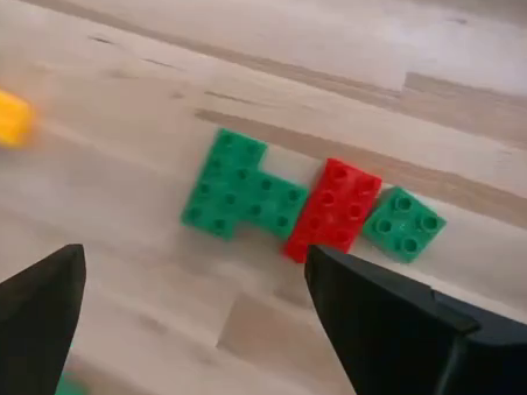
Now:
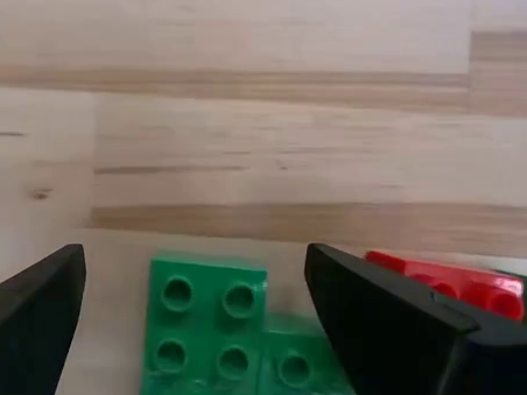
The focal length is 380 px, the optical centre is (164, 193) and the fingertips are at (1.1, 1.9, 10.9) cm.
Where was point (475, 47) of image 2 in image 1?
[408, 80]
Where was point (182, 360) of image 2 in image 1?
[220, 166]
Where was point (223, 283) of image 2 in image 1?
[247, 142]
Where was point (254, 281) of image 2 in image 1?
[260, 145]
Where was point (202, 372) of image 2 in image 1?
[227, 174]
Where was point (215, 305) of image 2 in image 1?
[241, 148]
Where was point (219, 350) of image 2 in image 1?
[236, 167]
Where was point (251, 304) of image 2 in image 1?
[255, 152]
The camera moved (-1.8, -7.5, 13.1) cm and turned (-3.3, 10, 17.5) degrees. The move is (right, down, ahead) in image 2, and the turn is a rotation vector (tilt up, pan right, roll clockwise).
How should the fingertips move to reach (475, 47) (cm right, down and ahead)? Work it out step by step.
In image 1: (408, 80)
Lens distortion: small
Corrected for the turn = (408, 80) rotated by (3.3, -10, -17.5) degrees = (284, 11)
Disparity in x = 284 - 475 = -191 px
Pixels from centre = 284 - 164 = 120 px
Depth = (focal length * move right - pixels from centre * move ahead) / disparity = (380 * (-1.8) - 120 * 13.1) / (-191) = (-684 - 1572) / (-191) = -2256 / (-191) = 11.8 cm
Right of the camera: about 9.8 cm
Down from the camera: about -4.6 cm
Offset = (right, down, depth) - fingertips = (9.8, -4.6, 11.8) - (1.1, 1.9, 10.9) = (8.7, -6.5, 0.9) cm
Between the fingers? no
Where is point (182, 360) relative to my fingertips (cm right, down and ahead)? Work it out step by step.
In image 1: (220, 166)
Lens distortion: small
Corrected for the turn = (220, 166) rotated by (3.3, -10, -17.5) degrees = (140, 139)
Disparity in y = 139 - 360 = -221 px
Pixels from centre = 139 - 193 = -54 px
Depth = (focal length * move down - pixels from centre * move ahead) / disparity = (380 * (-7.5) - (-54) * 13.1) / (-221) = (-2850 - (-707.4)) / (-221) = -2142.6 / (-221) = 9.7 cm
Right of the camera = (x - centre x) * depth / focal length = (182 - 164) * 9.7 / 380 = 0.5 cm
Down from the camera = (y - centre y) * depth / focal length = (360 - 193) * 9.7 / 380 = 4.3 cm
Offset = (right, down, depth) - fingertips = (0.5, 4.3, 9.7) - (1.1, 1.9, 10.9) = (-0.6, 2.4, -1.2) cm
Between the fingers? no
